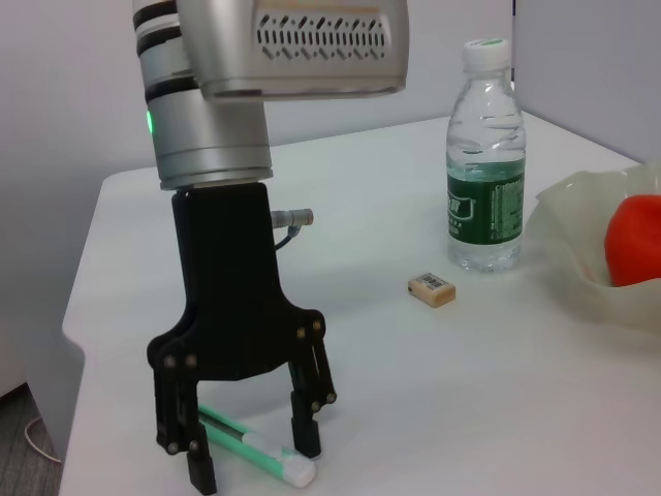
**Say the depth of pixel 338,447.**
0.355 m

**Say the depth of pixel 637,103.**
0.680 m

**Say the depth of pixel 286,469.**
0.332 m

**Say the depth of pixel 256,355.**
0.306 m

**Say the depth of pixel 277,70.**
0.260 m

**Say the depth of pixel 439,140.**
0.841 m

